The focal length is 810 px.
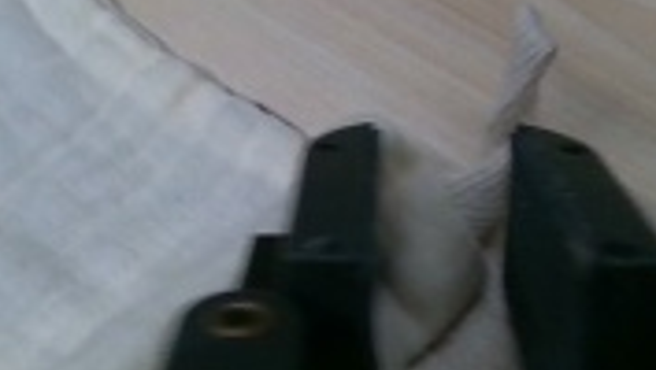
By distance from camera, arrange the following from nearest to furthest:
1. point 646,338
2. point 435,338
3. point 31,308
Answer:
point 646,338
point 435,338
point 31,308

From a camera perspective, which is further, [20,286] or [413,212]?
[20,286]

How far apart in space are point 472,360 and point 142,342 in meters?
0.041

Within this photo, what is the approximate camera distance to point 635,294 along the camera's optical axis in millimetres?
69

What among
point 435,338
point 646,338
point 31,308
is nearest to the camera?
point 646,338

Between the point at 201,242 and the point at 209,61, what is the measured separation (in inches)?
1.64

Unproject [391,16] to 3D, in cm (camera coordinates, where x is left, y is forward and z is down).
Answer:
(-1.1, 13.7, -2.9)

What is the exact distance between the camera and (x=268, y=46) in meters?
0.137

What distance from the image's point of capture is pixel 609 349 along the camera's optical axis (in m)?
0.070

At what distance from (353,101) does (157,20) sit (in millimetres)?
40

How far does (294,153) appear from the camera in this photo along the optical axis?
12.3cm

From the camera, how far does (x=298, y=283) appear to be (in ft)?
0.240

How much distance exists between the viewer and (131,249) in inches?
4.82

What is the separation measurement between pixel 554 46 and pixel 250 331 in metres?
0.082

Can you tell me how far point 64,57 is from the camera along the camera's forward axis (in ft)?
0.461

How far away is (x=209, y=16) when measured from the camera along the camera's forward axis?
5.56 inches

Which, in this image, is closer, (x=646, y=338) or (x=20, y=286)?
(x=646, y=338)

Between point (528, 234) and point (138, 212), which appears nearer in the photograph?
point (528, 234)

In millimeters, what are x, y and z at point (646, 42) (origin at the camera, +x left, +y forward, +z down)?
(-52, 128, -23)

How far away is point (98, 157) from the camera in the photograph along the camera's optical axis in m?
0.131

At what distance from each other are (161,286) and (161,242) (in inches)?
0.57

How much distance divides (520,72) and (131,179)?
0.064 m

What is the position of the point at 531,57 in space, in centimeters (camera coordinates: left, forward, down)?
(-3.3, 12.8, -2.1)
